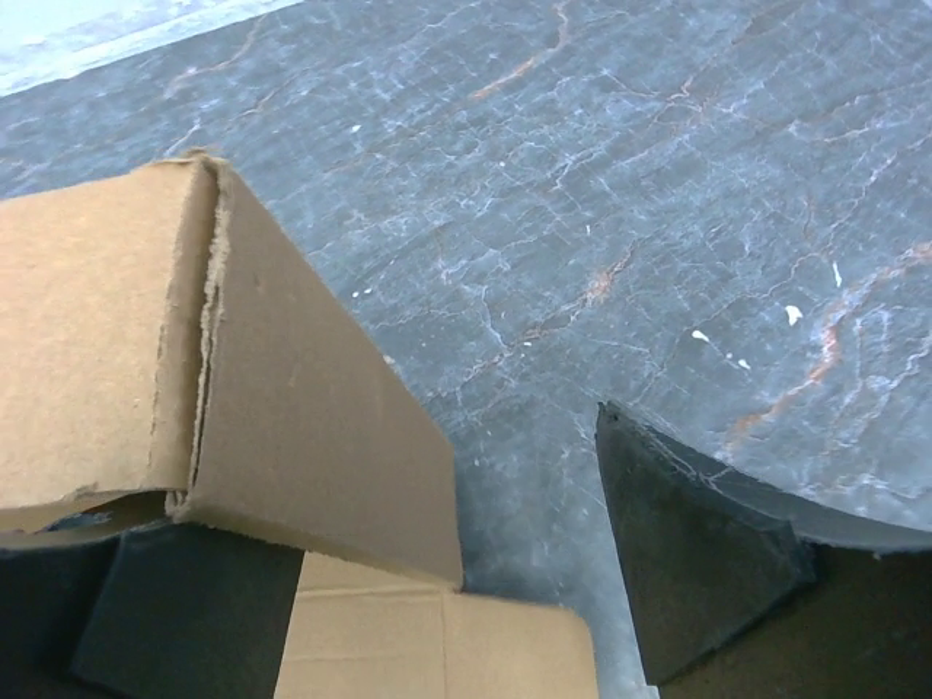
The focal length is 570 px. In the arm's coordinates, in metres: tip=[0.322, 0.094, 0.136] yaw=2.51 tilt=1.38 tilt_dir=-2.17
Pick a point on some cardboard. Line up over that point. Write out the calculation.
Cardboard: at (179, 357)
Going straight down, the gripper lands at: (504, 515)
Error right in the image ≈ -0.030 m
Error up in the image ≈ -0.016 m, after correcting for the viewing angle (in raw pixels, the point is above the landing spot)
Image right, in the arm's axes = (cos(yaw), sin(yaw)) = (cos(2.51), sin(2.51)) = (-0.807, 0.590)
Image up, in the arm's axes = (-sin(yaw), cos(yaw)) = (-0.590, -0.807)
Move = error right × image right + error up × image up = -0.030 × (-0.807, 0.590) + (-0.016) × (-0.590, -0.807) = (0.034, -0.005) m
Goal = tip + move = (0.322, 0.094) + (0.034, -0.005) = (0.356, 0.089) m
Distance to move = √(0.034² + (-0.005)²) = 0.034 m
Lined up already (within 0.02 m)? 0.034 ≥ 0.02, so no
